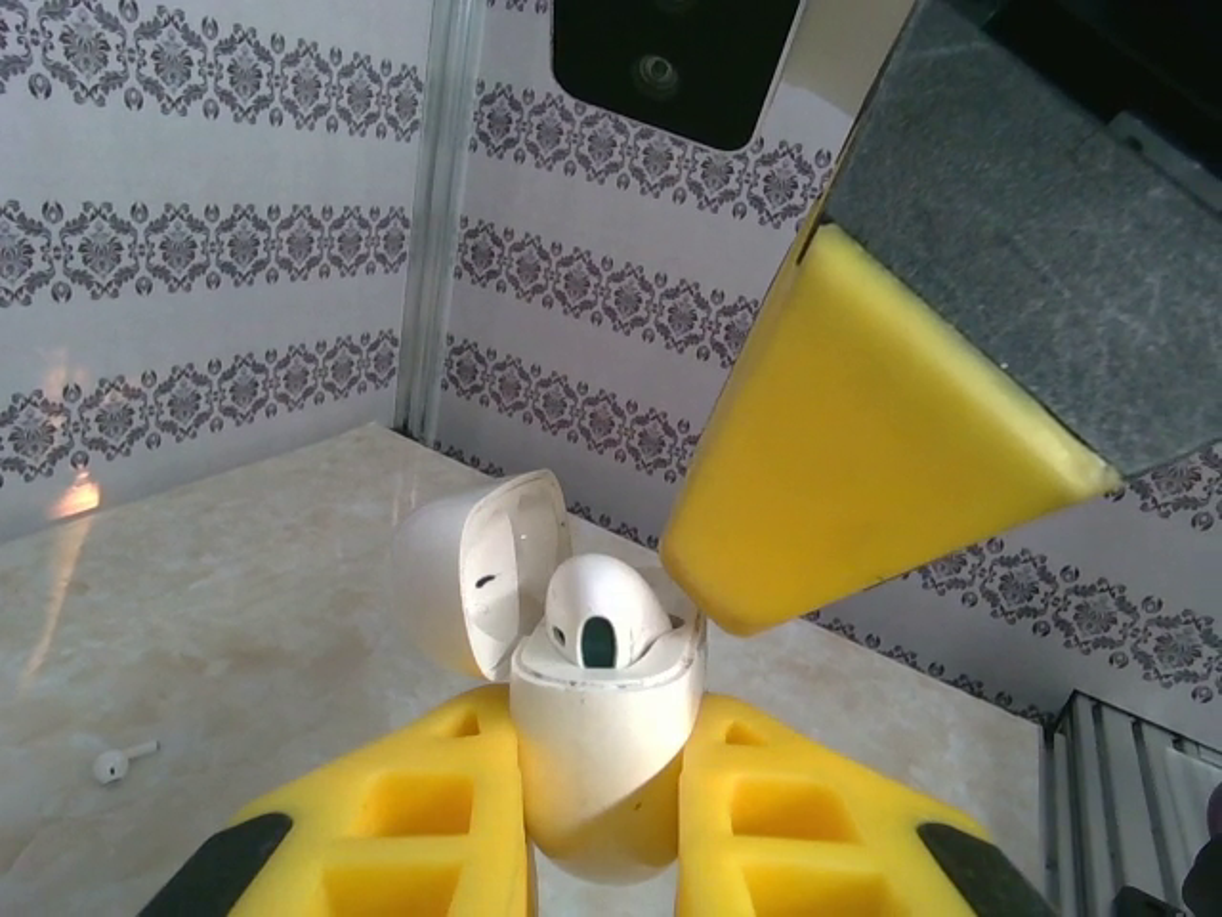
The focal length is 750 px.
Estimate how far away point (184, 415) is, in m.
0.651
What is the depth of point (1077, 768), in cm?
55.3
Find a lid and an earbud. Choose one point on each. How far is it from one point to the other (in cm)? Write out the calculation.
Lid: pixel (478, 554), depth ≈ 8.2 cm
Earbud: pixel (604, 616), depth ≈ 7.8 cm
Gap in the image plane ≈ 1.5 cm
Depth gap = 8.2 - 7.8 = 0.4 cm
Total distance = √(gap in the image plane² + depth gap²) = √(1.5² + 0.4²) = 1.6 cm
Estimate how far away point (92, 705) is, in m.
0.428
